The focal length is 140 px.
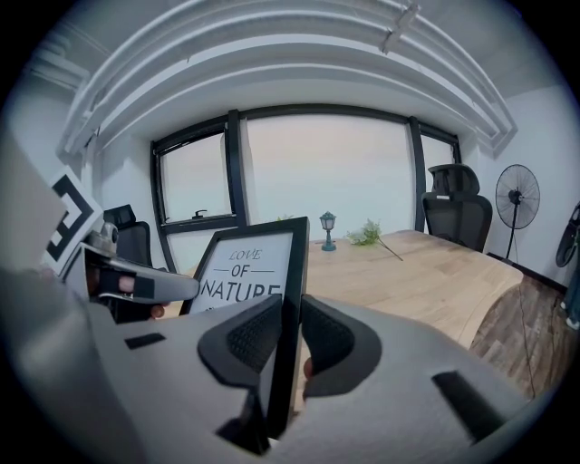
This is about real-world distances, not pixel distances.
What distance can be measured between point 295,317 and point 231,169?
1093mm

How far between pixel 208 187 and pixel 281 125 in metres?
0.80

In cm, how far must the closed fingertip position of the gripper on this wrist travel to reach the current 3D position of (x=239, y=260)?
6.7

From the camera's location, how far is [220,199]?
107.0cm

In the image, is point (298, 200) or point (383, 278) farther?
point (298, 200)

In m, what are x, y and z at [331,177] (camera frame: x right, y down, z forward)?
(0.316, -0.423, 1.058)

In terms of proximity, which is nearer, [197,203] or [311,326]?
[311,326]

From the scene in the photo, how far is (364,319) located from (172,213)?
161.5 centimetres

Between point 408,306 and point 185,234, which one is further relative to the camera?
point 185,234

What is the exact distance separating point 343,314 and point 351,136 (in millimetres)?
1335

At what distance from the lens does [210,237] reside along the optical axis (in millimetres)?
1102

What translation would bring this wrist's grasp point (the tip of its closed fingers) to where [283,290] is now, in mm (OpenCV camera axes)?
(-2, 4, 12)

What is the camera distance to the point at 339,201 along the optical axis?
1.09 meters

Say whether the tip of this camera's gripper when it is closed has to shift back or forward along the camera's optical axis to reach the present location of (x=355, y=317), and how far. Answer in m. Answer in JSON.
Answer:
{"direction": "back", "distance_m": 0.039}

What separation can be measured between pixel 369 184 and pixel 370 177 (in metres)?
0.07

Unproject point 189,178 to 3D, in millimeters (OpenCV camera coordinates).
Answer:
(-928, -457, 1020)

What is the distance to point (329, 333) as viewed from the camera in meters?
0.07

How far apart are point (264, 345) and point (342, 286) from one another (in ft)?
1.15

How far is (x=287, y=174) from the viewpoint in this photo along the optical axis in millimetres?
1051

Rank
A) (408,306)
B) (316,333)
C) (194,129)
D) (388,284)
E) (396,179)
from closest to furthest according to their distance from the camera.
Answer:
(316,333) → (408,306) → (388,284) → (194,129) → (396,179)

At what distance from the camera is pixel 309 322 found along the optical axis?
0.09 m

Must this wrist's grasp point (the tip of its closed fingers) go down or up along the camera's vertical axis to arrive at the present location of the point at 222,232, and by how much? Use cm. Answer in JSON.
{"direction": "up", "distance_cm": 4.8}

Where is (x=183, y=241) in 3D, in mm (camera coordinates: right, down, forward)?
(-1057, 125, 1113)

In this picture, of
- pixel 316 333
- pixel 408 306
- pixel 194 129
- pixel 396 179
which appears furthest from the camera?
pixel 396 179

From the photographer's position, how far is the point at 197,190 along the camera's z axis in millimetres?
1049

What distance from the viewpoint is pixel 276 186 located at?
106.9 cm

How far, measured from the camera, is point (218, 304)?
126 millimetres
